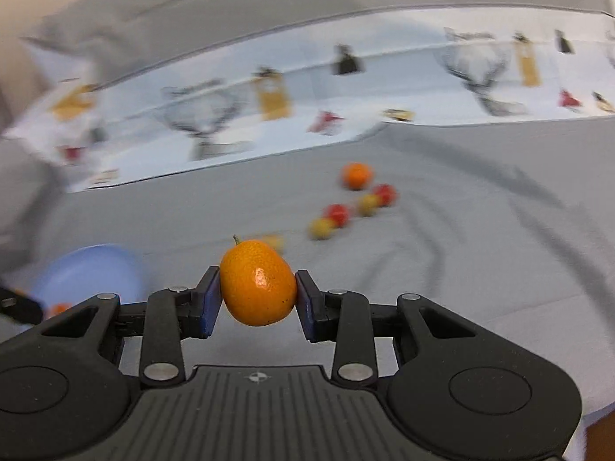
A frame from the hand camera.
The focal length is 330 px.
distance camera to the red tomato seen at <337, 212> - 399 mm
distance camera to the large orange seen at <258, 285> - 120 mm
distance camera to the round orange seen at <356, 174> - 444 mm
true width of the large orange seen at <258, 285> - 29 mm
